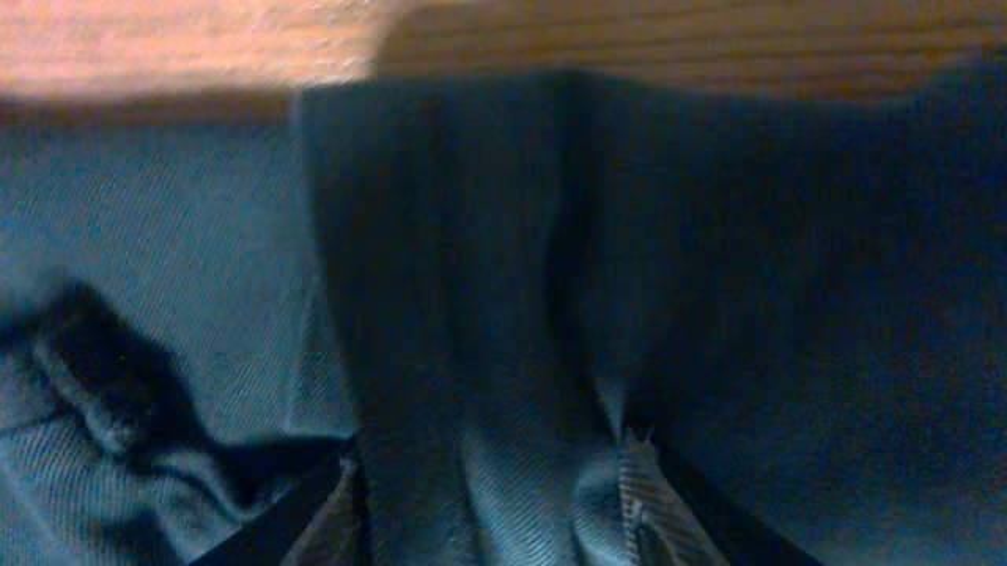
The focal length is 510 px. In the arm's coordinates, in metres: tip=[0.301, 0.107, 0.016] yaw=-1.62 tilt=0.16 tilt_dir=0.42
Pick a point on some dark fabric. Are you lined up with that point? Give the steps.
Dark fabric: at (497, 268)
Where the gripper would land: (497, 468)
Gap right in the picture ≈ 0.000 m
Gap up in the picture ≈ 0.037 m
Picture right, in the arm's axes = (cos(yaw), sin(yaw)) = (cos(-1.62), sin(-1.62)) = (-0.049, -0.999)
Picture up, in the arm's axes = (-sin(yaw), cos(yaw)) = (0.999, -0.049)
Move = gap right × picture right + gap up × picture up = 0.000 × (-0.049, -0.999) + 0.037 × (0.999, -0.049) = (0.037, -0.002) m
Target = tip + move = (0.301, 0.107) + (0.037, -0.002) = (0.338, 0.105) m
Distance to move = √(0.037² + (-0.002)²) = 0.037 m
Lined up (within 0.02 m)? 0.037 ≥ 0.02, so no
